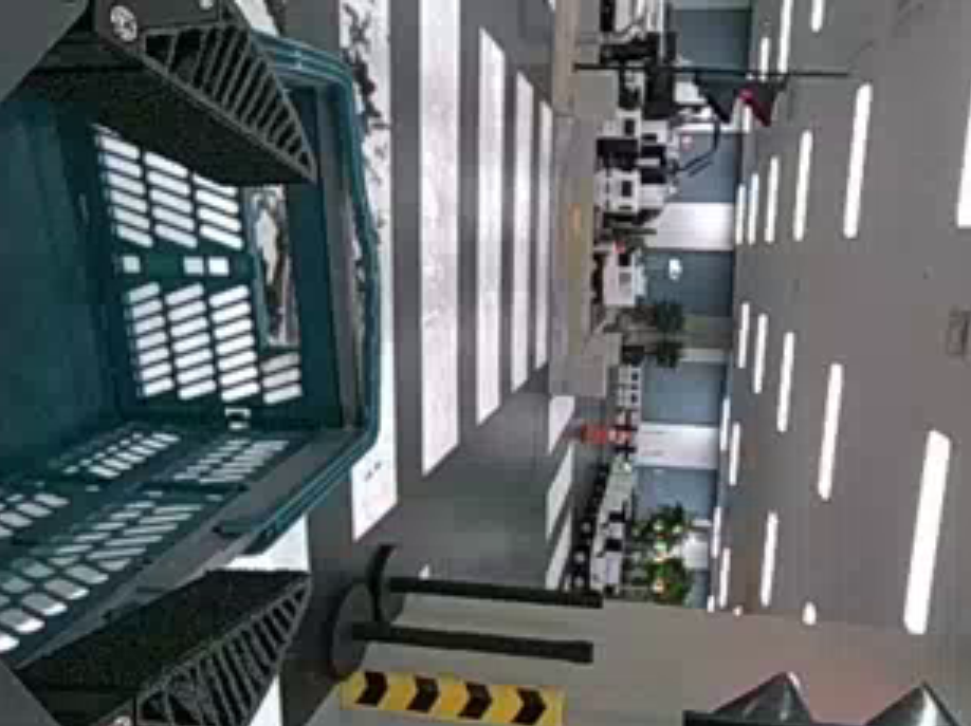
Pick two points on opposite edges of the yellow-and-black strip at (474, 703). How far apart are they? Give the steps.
Physical size ≈ 79.3 cm
Edges: (340, 690), (561, 712)
Apparent size = sqrt((561 - 340)^2 + (712 - 690)^2) = 222 px
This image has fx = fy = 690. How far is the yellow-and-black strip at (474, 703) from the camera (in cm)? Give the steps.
Distance = focal length * physical size / apparent size = 690 * 79.3 / 222 = 246.5 cm
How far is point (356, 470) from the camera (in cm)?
248.0
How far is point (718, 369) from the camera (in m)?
13.49
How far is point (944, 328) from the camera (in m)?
3.96
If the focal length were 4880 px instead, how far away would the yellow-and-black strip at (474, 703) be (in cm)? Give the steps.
Distance = focal length * physical size / apparent size = 4880 * 79.3 / 222 = 1743.2 cm
